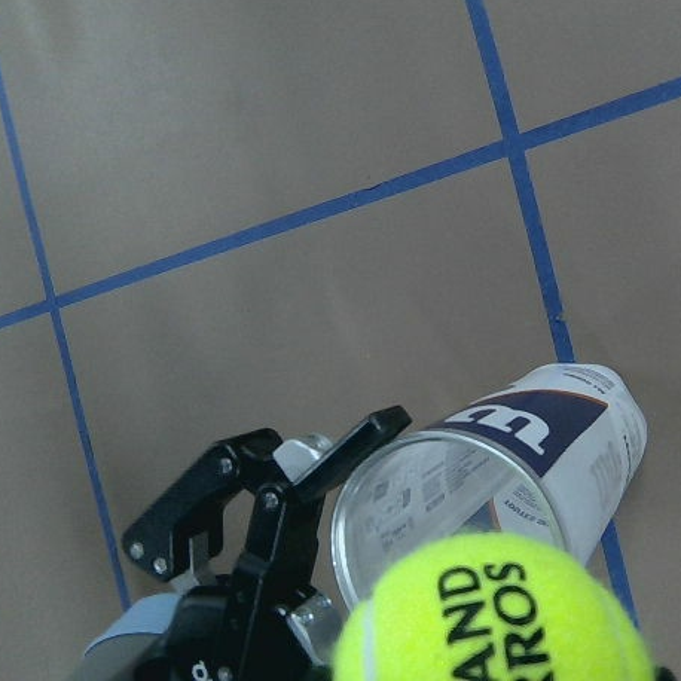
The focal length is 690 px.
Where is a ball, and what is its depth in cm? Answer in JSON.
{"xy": [497, 614], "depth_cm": 12.3}
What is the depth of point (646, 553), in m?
0.383
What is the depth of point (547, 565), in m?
0.135
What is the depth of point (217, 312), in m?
0.483
